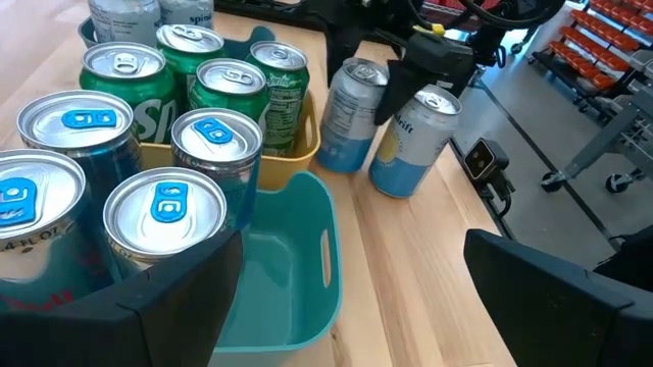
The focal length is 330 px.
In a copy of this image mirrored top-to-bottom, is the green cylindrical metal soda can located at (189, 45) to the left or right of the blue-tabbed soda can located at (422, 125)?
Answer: left
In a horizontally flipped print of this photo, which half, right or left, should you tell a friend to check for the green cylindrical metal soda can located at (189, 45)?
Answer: right
